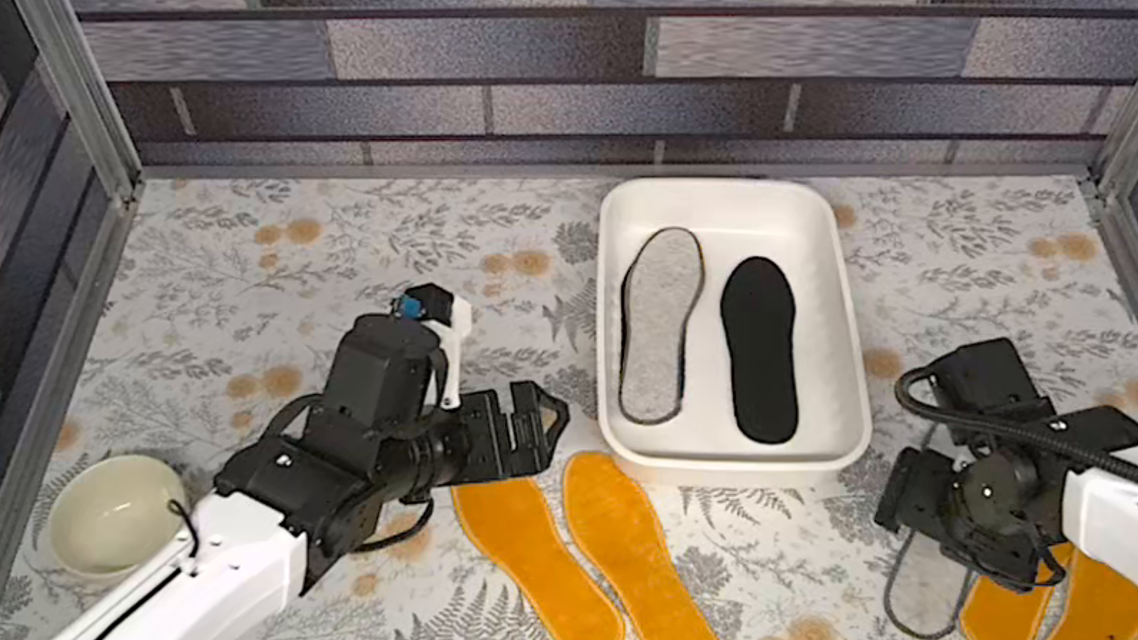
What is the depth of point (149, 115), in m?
1.212
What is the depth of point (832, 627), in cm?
89.6
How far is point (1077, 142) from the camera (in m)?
1.254
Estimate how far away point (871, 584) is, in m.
0.918
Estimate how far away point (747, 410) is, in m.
1.012
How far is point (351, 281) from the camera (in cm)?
113.6
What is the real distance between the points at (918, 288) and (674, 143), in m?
0.329
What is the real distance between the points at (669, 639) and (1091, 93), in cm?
80.1
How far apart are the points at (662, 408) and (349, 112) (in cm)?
51.4
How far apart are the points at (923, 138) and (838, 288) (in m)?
0.301
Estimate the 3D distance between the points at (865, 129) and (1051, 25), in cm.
22.7
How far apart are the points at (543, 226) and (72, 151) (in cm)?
54.3
